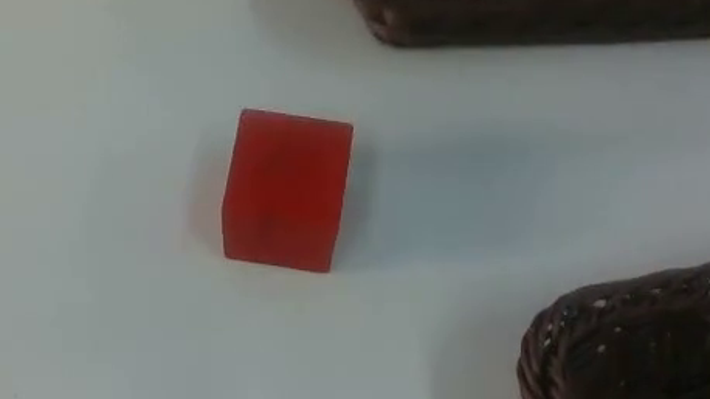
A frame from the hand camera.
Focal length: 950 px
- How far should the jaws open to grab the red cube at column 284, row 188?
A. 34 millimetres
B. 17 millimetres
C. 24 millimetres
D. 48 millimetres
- D
